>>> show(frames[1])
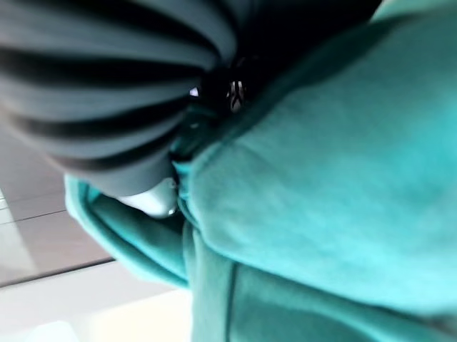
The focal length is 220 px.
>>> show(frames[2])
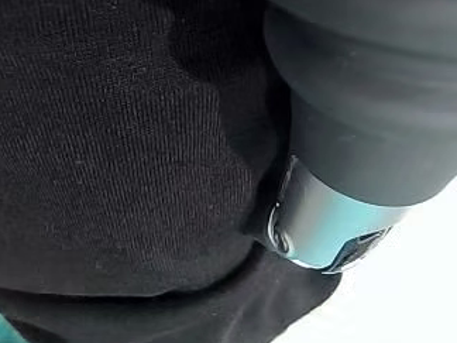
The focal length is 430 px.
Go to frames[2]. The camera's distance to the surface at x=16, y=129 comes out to 0.075m.
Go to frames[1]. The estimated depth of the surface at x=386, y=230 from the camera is 0.065m.
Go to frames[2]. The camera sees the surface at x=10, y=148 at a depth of 0.077m.
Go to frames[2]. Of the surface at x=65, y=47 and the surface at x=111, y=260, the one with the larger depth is the surface at x=111, y=260.
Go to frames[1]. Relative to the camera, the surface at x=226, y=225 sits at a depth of 0.085m.
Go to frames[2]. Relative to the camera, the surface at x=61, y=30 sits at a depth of 0.069m.
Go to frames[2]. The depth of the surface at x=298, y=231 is 0.091m.
